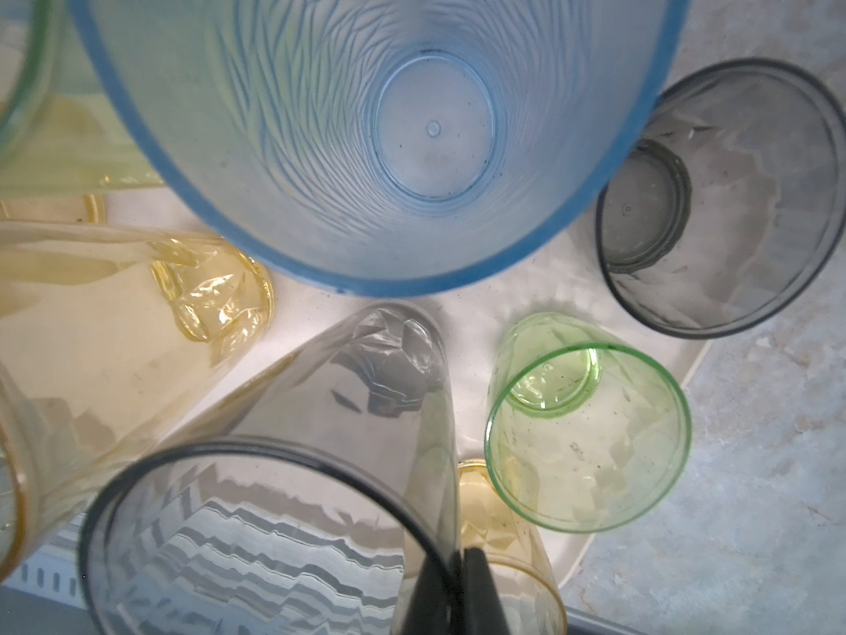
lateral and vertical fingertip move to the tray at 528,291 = 3.5 centimetres right, then 2.1 centimetres up.
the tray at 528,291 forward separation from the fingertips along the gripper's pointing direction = 13.3 centimetres.
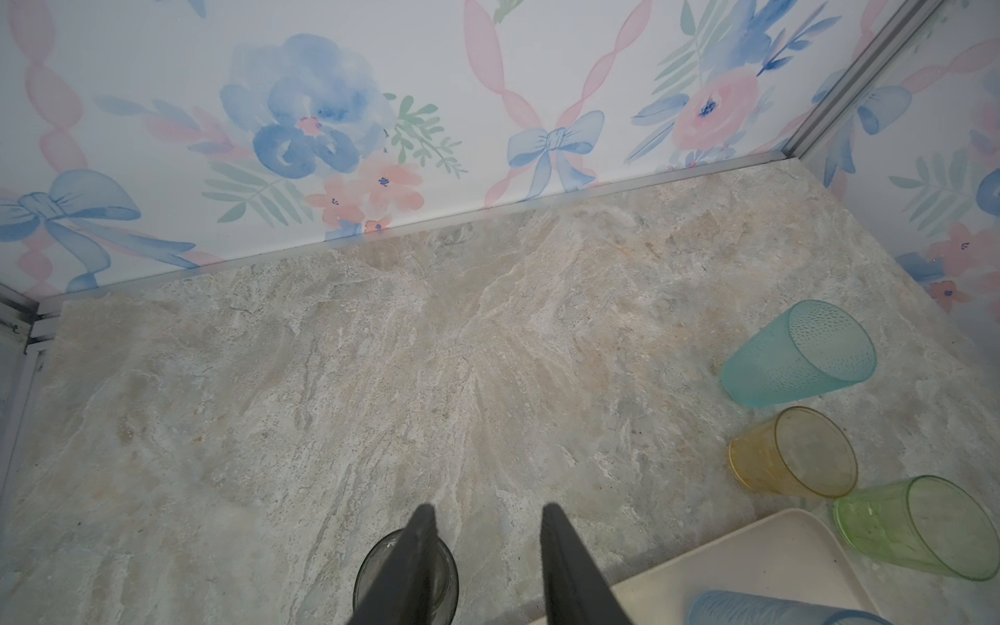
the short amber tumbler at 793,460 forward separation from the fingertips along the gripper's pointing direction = 17.1 centimetres.
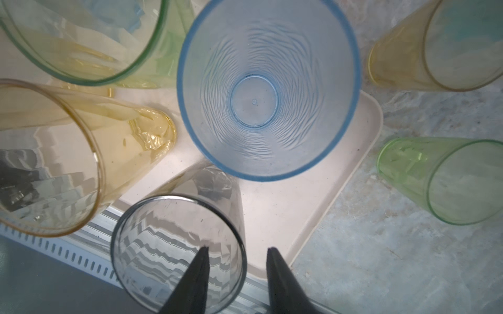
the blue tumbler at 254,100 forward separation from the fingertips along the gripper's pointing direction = 15.9 centimetres.
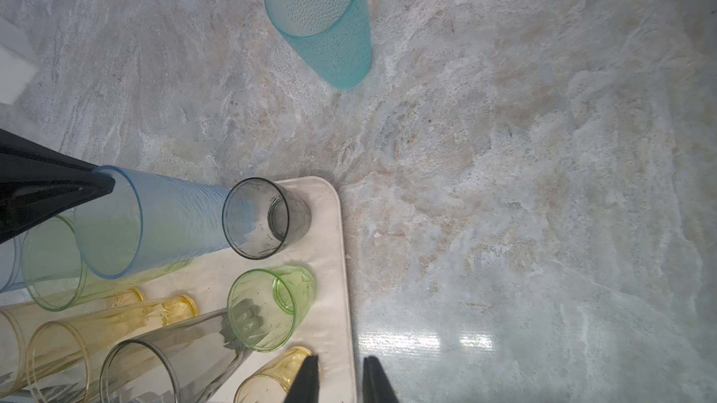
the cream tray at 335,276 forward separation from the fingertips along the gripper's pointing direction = 19.5 centimetres.
